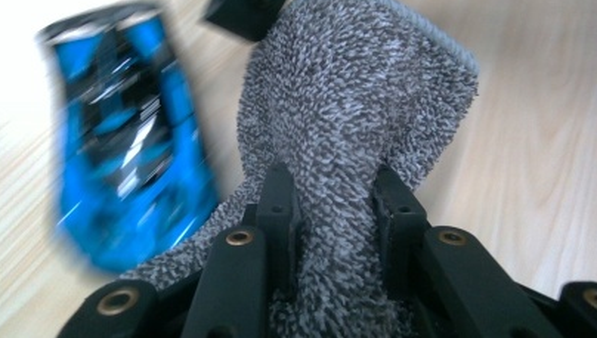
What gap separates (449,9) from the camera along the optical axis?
232 mm

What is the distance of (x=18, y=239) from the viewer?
0.492 feet

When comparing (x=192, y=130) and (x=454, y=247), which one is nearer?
(x=454, y=247)

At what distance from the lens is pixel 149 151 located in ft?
0.470

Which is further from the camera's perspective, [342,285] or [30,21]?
[30,21]

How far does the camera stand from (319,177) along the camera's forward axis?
8.6 centimetres

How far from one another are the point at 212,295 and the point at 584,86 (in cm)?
25.0

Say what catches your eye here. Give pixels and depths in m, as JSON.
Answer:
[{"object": "cloth", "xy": [353, 138], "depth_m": 0.087}, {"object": "car", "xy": [123, 145], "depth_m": 0.143}]

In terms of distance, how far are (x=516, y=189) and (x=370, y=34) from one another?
12.5cm

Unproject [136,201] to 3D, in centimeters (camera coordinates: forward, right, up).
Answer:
(13.5, -6.8, -1.4)

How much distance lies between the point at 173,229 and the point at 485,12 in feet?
0.830

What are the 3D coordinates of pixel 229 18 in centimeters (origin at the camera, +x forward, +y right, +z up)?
(9.4, -2.0, 4.4)

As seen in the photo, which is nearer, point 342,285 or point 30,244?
point 342,285

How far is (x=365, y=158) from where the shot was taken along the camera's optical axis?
87 millimetres

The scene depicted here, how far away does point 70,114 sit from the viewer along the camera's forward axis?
0.150 m

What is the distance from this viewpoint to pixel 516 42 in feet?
0.709

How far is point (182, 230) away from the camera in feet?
0.435

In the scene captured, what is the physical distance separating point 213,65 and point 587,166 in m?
0.221
